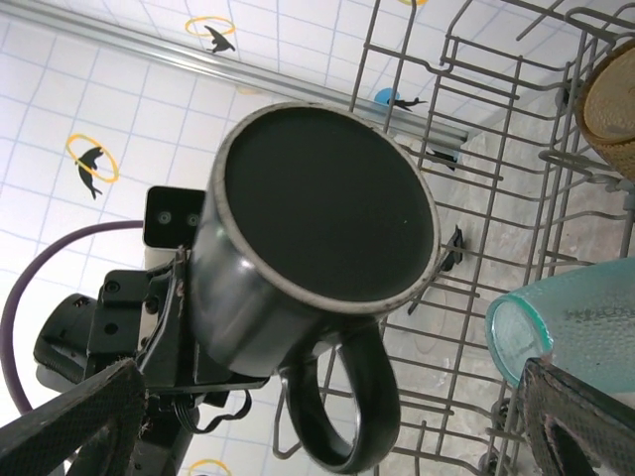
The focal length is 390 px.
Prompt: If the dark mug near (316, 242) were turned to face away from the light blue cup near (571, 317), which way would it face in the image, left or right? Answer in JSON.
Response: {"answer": "left"}

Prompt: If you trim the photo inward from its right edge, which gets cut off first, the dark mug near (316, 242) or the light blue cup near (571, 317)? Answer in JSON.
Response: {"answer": "the light blue cup"}

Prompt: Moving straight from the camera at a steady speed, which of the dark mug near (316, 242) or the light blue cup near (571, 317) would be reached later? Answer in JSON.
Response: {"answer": "the light blue cup"}

